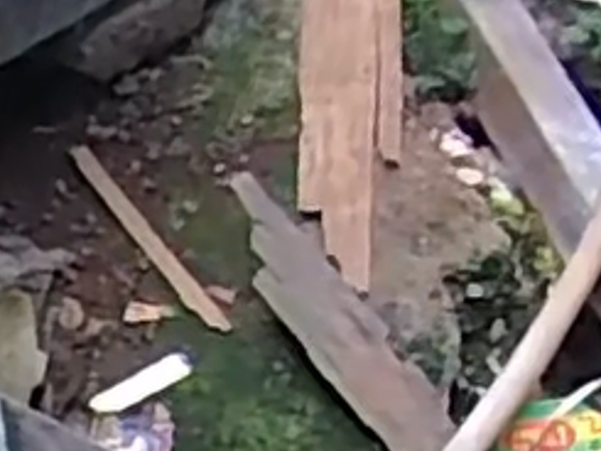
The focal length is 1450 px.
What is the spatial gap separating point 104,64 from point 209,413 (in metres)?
0.218

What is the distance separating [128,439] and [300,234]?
145mm

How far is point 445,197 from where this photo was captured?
2.698 ft

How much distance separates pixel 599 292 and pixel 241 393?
8.68 inches

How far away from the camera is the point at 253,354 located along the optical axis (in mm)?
784

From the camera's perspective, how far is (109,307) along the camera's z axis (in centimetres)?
80.0

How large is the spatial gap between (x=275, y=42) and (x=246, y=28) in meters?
0.020

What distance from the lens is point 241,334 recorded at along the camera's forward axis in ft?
2.596

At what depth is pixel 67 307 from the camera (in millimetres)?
793

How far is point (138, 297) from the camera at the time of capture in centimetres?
80.5

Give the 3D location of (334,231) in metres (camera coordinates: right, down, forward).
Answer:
(0.019, 0.003, 0.809)

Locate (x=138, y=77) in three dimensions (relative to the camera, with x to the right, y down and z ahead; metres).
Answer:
(-0.097, -0.089, 0.864)

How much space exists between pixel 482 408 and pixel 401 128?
0.578 ft

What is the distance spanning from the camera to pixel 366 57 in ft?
2.875

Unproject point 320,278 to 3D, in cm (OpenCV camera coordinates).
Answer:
(1.0, 2.9, 79.0)

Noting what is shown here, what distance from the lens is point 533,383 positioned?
31.34 inches

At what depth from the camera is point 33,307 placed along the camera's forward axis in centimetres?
78.7
